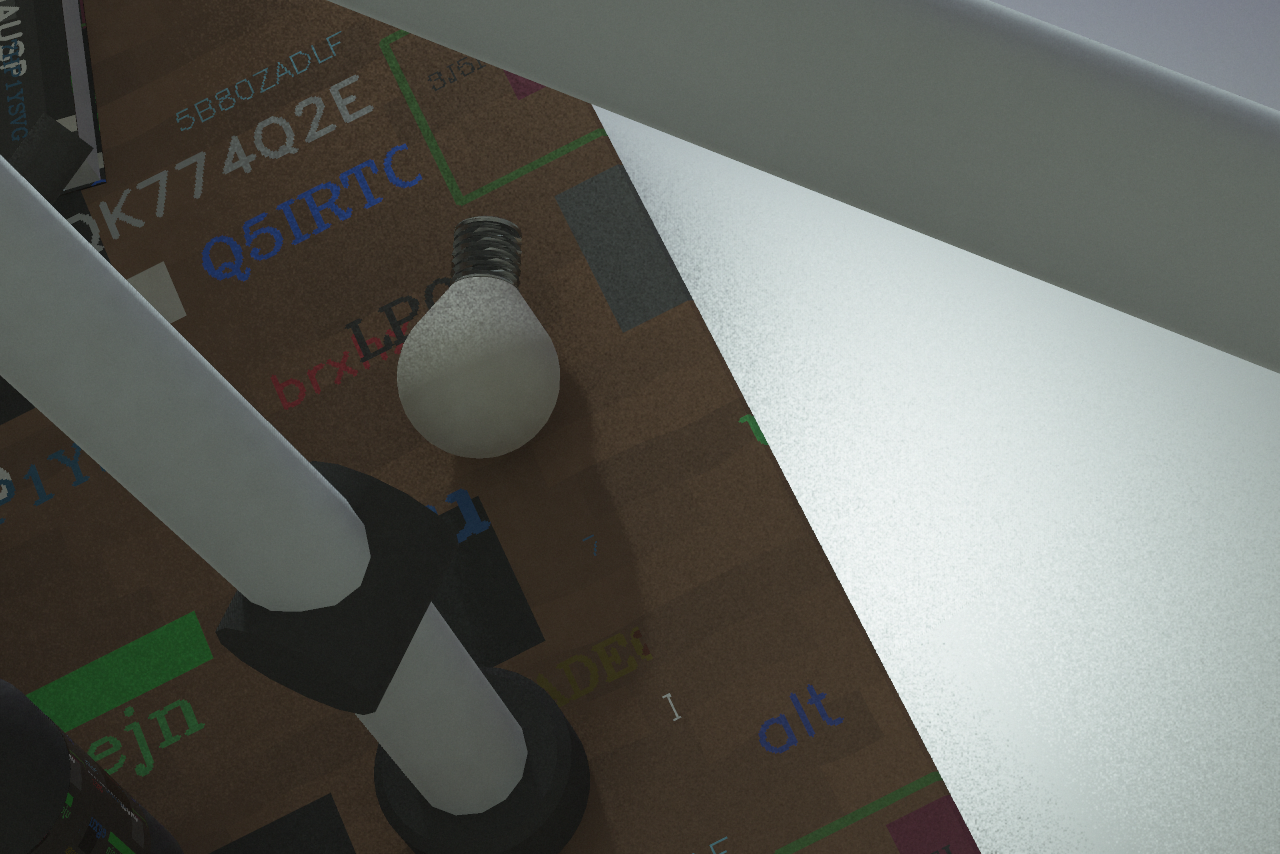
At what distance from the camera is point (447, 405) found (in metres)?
1.20

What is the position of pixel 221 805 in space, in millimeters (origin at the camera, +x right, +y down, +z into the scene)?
(-149, 135, 1207)

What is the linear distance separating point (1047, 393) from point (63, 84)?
1.04m

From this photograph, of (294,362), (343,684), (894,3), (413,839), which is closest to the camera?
(894,3)

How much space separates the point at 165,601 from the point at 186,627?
1.4 cm

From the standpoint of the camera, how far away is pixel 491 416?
47.26 inches

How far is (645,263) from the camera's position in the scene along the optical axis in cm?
126.5

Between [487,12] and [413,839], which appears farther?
[413,839]

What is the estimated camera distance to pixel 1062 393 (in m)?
2.23

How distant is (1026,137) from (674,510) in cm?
66.4

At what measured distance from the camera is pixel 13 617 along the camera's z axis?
1.26 metres

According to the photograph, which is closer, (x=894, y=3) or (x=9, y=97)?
(x=894, y=3)

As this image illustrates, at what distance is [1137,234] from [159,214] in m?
0.81

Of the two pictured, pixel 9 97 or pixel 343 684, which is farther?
pixel 9 97

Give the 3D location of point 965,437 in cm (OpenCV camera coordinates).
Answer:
(21.5, 0.7, 223.4)

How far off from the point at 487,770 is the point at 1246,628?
109.9 cm

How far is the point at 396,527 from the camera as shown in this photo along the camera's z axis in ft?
3.30

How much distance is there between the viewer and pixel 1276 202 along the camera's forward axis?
0.56 m

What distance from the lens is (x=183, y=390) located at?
91.6 centimetres

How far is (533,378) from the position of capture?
1.20 m

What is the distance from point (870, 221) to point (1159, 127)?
1764mm

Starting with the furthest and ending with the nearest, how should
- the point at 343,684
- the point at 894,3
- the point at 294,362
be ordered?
the point at 294,362 > the point at 343,684 > the point at 894,3

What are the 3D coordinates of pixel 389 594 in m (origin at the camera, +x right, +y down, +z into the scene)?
(-0.074, 0.050, 1.003)
